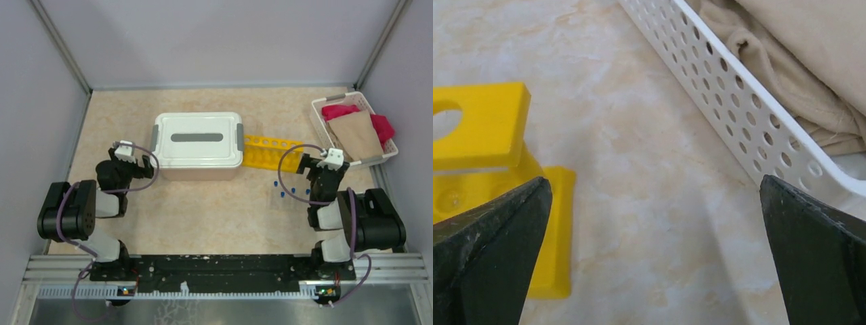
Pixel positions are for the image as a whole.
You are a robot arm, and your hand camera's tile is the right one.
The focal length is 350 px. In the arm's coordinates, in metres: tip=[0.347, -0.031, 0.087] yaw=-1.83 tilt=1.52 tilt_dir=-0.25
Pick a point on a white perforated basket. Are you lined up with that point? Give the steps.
White perforated basket: pixel (727, 94)
Spot straight below the gripper: (660, 246)
Gap right in the picture ≈ 0.040 m
Gap up in the picture ≈ 0.068 m
Picture right, in the arm's axes = (cos(yaw), sin(yaw)) = (cos(-1.83), sin(-1.83)) = (-0.256, -0.967)
Picture up, in the arm's axes = (-sin(yaw), cos(yaw)) = (0.967, -0.256)
Move = gap right · picture right + gap up · picture up = 0.040 · (-0.256, -0.967) + 0.068 · (0.967, -0.256) = (0.056, -0.056) m
New position = tip + move = (0.347, -0.031) + (0.056, -0.056) = (0.403, -0.087) m
Distance to move = √(0.056² + (-0.056)²) = 0.079 m
Lined up (within 0.02 m)? 0.079 ≥ 0.02, so no
